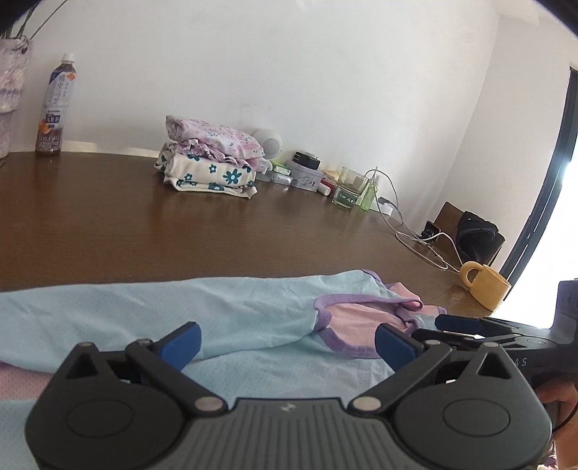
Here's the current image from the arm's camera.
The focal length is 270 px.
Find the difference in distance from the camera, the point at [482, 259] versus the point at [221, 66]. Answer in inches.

22.5 inches

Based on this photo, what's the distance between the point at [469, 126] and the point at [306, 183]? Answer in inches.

51.2 inches

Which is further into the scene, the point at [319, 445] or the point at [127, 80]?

The point at [127, 80]

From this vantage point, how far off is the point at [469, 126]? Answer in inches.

48.0 inches

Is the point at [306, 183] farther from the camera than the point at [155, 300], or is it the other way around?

The point at [306, 183]

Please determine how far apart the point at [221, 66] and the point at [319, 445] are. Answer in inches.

27.5 inches

